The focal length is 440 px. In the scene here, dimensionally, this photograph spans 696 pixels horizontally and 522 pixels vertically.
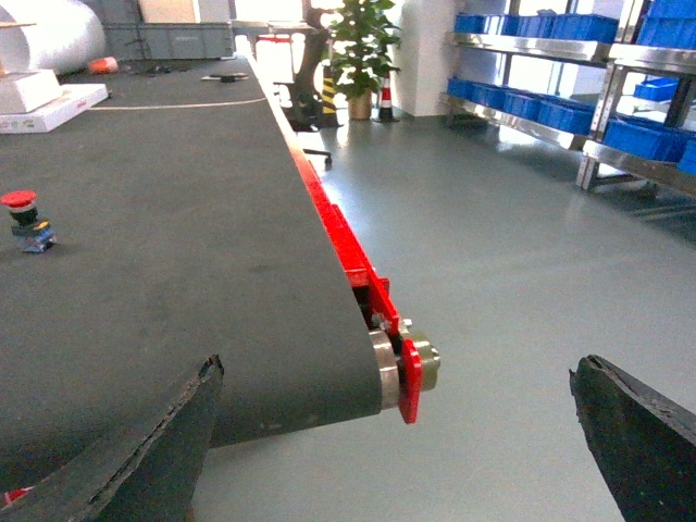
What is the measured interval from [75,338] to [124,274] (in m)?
0.12

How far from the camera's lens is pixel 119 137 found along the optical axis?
1.12m

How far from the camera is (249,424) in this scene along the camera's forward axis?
402 millimetres

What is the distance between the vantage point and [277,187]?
823mm

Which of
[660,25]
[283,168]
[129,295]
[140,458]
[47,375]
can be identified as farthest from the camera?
[660,25]

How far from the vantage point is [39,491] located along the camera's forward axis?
0.06 m

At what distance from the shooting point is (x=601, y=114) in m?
2.75

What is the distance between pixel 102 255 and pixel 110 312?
14.7 cm

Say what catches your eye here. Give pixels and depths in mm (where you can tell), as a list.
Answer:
- steel rack [566,82]
- end roller [389,372]: 441 mm

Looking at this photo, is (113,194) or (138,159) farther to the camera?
(138,159)

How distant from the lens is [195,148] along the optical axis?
1.04 m

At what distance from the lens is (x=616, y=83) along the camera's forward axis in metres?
2.62

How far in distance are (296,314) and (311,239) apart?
183 mm

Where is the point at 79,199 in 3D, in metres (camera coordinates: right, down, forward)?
(-0.484, -0.128, 0.765)

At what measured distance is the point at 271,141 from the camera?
1085mm

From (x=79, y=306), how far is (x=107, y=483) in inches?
19.78

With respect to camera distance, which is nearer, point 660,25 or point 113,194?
point 113,194

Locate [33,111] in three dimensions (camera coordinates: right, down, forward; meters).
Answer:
(-0.853, -0.428, 1.152)
